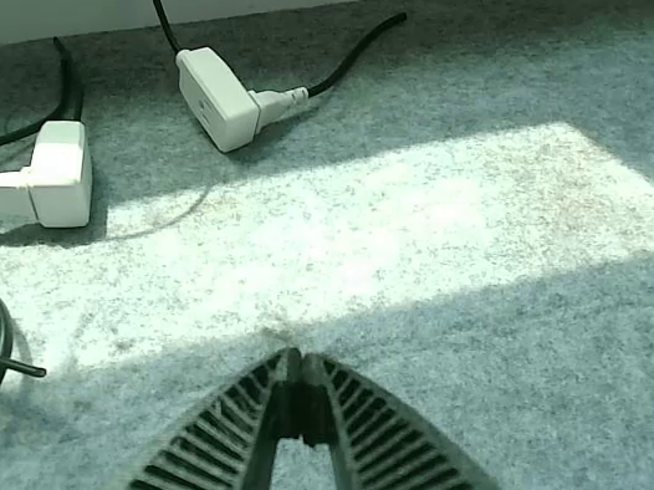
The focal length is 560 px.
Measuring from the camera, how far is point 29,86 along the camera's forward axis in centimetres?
35.6

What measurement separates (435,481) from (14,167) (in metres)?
0.29

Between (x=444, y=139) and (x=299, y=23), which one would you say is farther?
(x=299, y=23)

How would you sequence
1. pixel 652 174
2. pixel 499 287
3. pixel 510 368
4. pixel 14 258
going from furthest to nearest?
pixel 652 174, pixel 14 258, pixel 499 287, pixel 510 368

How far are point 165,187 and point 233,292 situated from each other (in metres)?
0.08

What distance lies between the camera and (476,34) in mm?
388

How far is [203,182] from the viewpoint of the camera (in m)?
0.29

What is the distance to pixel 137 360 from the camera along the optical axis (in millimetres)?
220

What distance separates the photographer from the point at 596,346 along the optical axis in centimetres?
21.6

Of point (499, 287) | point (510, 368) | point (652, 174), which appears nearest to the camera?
point (510, 368)

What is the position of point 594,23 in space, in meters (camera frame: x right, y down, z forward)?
(0.190, -0.158, 0.396)

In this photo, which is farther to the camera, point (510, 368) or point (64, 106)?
point (64, 106)

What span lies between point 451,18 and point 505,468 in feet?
1.07

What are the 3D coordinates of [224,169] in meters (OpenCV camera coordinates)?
(-0.054, -0.039, 0.297)

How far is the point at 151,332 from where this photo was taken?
22.8 centimetres

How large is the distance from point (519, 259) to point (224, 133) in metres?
0.16

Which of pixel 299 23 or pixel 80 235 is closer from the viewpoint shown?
pixel 80 235

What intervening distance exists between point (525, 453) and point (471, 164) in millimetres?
154

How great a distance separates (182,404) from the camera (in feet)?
0.68

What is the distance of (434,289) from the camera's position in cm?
23.8

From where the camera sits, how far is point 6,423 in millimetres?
204

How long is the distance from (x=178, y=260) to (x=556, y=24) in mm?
315

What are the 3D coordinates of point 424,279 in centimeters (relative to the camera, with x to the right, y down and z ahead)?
(4.2, 1.5, 24.1)
